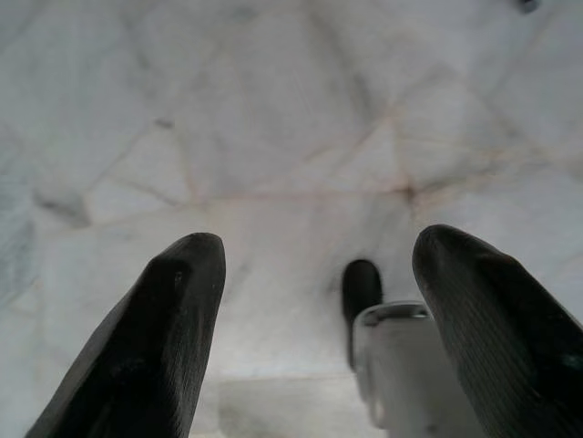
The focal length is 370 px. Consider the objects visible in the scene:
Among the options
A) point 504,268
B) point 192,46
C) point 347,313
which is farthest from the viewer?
point 192,46

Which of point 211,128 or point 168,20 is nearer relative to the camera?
point 211,128

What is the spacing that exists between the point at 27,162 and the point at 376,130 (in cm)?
71.9

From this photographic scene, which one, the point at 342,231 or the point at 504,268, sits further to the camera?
the point at 342,231

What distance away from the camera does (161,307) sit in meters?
0.063

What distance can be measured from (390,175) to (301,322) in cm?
30.5

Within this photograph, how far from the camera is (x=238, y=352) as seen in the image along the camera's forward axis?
65.1 centimetres

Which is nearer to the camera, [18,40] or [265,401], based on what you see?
[265,401]

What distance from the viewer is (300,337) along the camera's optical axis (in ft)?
2.122

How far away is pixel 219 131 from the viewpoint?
675mm

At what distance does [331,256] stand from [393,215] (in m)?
0.133

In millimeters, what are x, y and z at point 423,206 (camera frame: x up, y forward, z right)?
(23, 647, 229)

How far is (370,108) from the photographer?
0.665 m

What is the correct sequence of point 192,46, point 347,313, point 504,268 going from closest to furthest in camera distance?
point 504,268 < point 347,313 < point 192,46

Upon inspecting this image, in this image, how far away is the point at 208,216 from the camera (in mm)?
661

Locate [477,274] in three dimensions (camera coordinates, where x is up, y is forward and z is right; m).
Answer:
(-0.011, 0.071, 0.036)

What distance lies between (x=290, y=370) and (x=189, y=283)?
63.0 centimetres

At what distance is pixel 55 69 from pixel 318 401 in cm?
90.6

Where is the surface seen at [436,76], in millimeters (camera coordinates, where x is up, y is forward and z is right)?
(265, 674, 265)

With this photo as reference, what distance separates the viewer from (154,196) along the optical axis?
67.0cm

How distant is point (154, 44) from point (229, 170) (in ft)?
1.209

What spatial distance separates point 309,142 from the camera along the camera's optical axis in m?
0.663

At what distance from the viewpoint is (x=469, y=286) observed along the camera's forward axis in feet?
0.239
